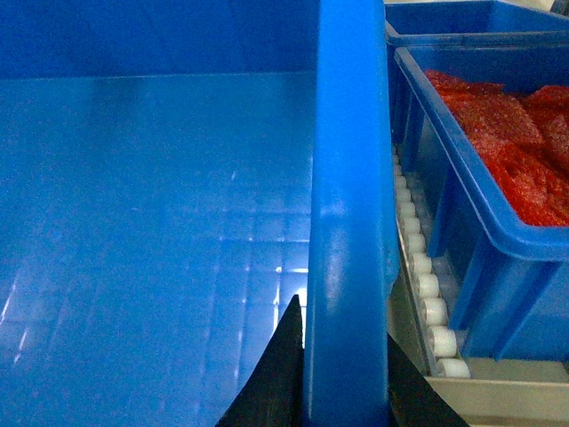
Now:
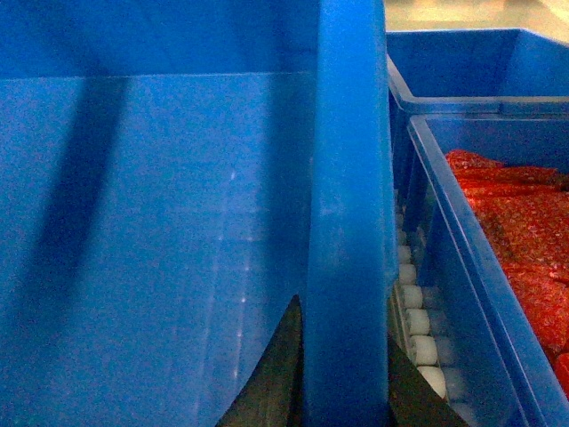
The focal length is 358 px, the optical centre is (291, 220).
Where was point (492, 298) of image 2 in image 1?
[438, 114]
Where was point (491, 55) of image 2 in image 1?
[469, 22]
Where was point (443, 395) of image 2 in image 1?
[418, 224]
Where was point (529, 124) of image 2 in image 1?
[484, 53]
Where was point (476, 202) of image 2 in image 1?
hidden
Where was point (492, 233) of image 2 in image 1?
hidden
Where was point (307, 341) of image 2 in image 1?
on the gripper
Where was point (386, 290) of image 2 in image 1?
on the gripper
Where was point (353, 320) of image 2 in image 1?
on the gripper
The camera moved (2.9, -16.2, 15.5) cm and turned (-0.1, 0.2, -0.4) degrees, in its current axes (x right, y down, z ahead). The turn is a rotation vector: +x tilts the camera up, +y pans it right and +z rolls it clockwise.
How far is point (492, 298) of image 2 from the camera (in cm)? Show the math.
In image 1: (438, 114)
Lens distortion: small
With the camera's turn undone = (438, 114) rotated by (0.1, -0.2, 0.4) degrees = (437, 114)
Disparity in y = 114 − 298 = -184 px
Pixels from centre = 114 − 220 = -106 px
Depth = (focal length × move down − pixels from centre × move ahead) ÷ disparity = (358 × (-16.2) − (-106) × 15.5) ÷ (-184) = (-5799.6 − (-1643)) ÷ (-184) = -4156.6 ÷ (-184) = 22.6 cm
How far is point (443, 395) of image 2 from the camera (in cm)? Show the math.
In image 1: (418, 224)
Lens distortion: small
With the camera's turn undone = (418, 224) rotated by (0.1, -0.2, 0.4) degrees = (417, 224)
Disparity in y = 224 − 395 = -171 px
Pixels from centre = 224 − 220 = 4 px
Depth = (focal length × move down − pixels from centre × move ahead) ÷ disparity = (358 × (-16.2) − 4 × 15.5) ÷ (-171) = (-5799.6 − 62) ÷ (-171) = -5861.6 ÷ (-171) = 34.3 cm
